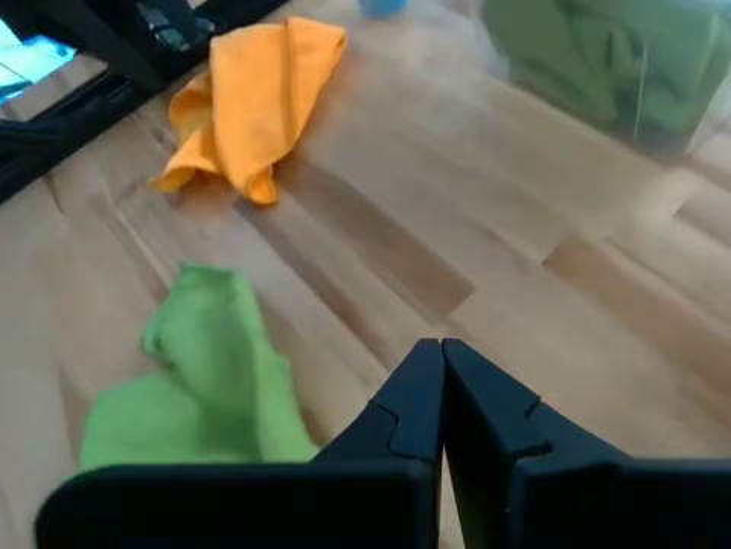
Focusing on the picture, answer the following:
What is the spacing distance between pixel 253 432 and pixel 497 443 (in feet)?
0.94

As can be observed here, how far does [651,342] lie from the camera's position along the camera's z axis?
30.5 cm

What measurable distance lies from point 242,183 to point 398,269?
16.7 cm

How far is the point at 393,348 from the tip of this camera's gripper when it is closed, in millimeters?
246

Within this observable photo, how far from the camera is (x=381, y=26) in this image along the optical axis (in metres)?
0.55

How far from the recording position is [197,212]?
475 mm

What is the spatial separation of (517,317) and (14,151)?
21.84 inches

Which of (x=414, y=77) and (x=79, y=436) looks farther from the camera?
(x=414, y=77)

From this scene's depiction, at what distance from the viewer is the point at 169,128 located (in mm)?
552

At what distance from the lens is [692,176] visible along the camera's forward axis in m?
0.35

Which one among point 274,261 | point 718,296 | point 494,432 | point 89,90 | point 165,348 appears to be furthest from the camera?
point 89,90

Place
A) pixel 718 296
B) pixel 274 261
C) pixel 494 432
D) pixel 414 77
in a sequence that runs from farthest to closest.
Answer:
pixel 414 77 > pixel 274 261 > pixel 718 296 > pixel 494 432

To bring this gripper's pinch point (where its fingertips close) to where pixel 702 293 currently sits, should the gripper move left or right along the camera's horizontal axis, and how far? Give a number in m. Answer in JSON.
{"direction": "right", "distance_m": 0.205}

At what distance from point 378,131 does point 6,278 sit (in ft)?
1.27

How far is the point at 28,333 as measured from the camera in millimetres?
454

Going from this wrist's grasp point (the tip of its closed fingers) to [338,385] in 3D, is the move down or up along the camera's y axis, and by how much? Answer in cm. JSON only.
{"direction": "down", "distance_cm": 5.9}

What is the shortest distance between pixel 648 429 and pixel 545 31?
11.54 inches

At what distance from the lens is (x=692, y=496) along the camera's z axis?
0.109 feet

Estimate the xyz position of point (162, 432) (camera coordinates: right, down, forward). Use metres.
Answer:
(-0.137, 0.107, 0.342)

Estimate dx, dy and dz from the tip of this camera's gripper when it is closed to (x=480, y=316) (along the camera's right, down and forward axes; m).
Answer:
(0.064, 0.011, 0.238)

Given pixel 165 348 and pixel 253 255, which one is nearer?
pixel 165 348

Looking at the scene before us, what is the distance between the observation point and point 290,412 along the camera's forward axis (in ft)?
1.04

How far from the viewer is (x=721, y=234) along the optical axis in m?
0.33

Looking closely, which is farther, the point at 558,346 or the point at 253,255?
the point at 253,255

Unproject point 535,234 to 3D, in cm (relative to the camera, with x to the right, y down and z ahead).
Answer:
(12.9, -3.0, 36.6)

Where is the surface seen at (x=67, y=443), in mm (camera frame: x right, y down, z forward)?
(-224, 127, 386)
